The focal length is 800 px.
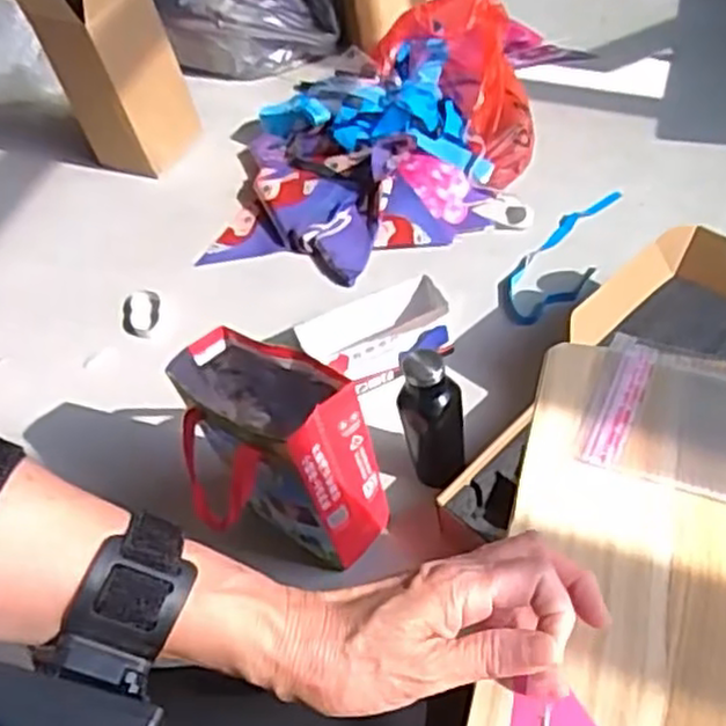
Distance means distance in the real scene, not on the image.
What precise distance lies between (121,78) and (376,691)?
55.28 inches

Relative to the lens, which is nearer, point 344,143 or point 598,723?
point 598,723

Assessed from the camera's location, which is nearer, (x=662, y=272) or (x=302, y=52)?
(x=662, y=272)

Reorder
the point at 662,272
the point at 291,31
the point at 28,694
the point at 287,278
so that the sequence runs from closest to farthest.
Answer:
1. the point at 28,694
2. the point at 662,272
3. the point at 287,278
4. the point at 291,31

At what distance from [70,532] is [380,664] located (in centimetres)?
12.6

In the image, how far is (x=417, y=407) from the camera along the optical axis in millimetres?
940

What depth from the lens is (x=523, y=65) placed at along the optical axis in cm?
170.7

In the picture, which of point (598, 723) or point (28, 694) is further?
point (598, 723)

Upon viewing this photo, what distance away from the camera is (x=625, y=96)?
5.179 feet

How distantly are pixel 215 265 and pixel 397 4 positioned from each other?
0.74 metres

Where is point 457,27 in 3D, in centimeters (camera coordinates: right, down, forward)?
(18.0, -60.8, 149.7)

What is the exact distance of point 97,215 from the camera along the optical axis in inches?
64.12

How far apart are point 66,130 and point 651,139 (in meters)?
1.16

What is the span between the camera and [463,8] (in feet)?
4.85

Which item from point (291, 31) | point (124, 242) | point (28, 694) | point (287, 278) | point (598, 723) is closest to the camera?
point (28, 694)

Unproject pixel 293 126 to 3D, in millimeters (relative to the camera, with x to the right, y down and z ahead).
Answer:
(-122, -441, 1578)

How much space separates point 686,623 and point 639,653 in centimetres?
2.9

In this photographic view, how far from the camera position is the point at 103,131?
1611mm

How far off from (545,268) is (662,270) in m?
0.22

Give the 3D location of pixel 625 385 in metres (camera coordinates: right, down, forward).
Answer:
(0.162, 0.014, 0.477)

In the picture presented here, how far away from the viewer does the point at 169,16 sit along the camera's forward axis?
1786 millimetres

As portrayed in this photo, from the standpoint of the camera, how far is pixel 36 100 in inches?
71.17

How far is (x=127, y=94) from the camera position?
1537 millimetres
